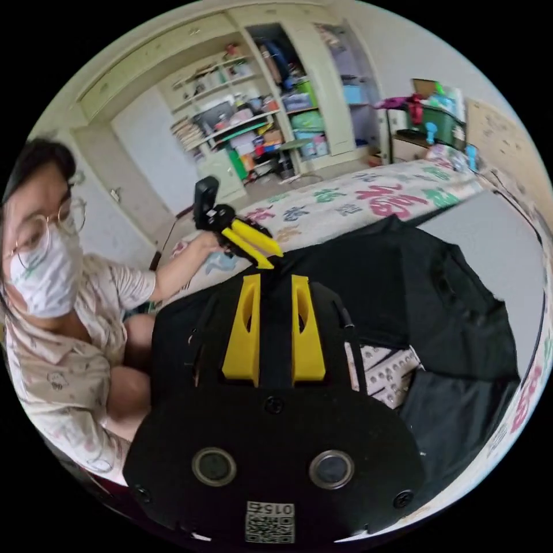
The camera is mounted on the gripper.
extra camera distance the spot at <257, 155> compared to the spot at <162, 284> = 69 inches.
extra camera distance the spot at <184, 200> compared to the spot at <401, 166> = 80 inches.
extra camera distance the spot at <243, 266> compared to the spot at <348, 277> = 6 inches.
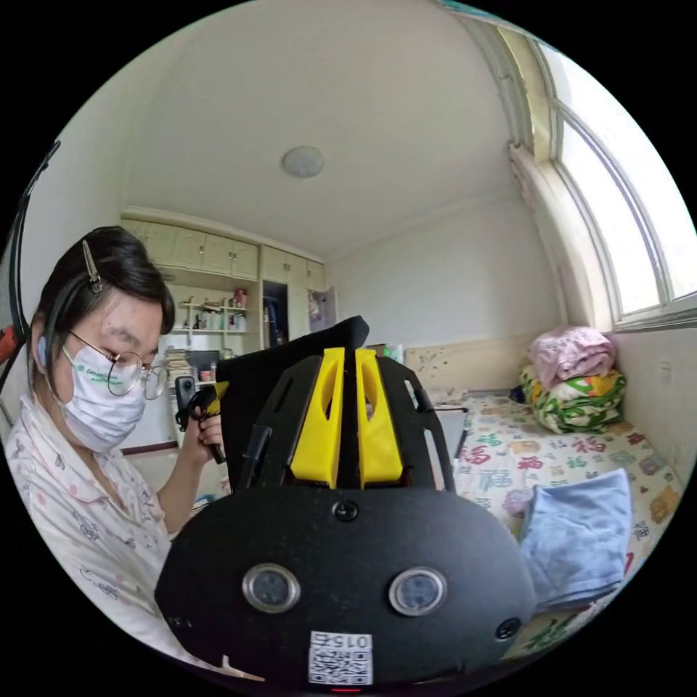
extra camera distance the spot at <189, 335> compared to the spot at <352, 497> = 107 inches.
